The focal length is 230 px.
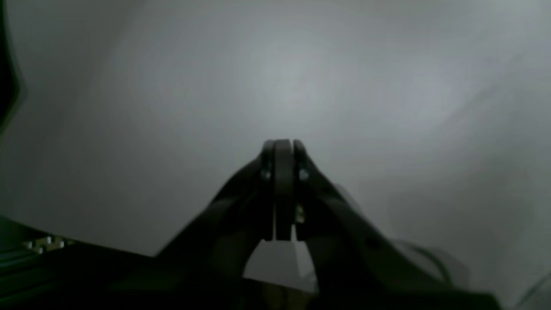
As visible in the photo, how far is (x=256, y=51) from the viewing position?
20.2 cm

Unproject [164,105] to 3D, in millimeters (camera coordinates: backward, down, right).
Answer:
(-227, -51, -112)

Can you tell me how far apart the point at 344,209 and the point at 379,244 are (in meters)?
0.014

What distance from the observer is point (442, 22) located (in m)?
0.157

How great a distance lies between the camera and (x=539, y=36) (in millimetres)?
139

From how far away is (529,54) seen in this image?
0.459 feet

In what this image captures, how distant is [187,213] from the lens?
0.714 ft

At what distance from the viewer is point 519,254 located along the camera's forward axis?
0.451ft

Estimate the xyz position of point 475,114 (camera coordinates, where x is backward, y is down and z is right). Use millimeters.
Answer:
(-148, -27, 125)

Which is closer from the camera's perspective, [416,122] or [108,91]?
[416,122]

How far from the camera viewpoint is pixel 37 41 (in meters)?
0.295

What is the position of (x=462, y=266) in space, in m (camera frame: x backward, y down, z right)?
(-0.147, 0.069, 0.117)

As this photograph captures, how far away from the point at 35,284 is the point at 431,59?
0.537 m

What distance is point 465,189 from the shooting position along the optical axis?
0.488 ft

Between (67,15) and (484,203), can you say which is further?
(67,15)

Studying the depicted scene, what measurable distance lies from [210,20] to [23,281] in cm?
43.5

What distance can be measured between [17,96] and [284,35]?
14.57 inches

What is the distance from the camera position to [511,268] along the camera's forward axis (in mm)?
138

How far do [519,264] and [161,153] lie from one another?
0.926 feet

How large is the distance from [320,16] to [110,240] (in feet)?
0.955
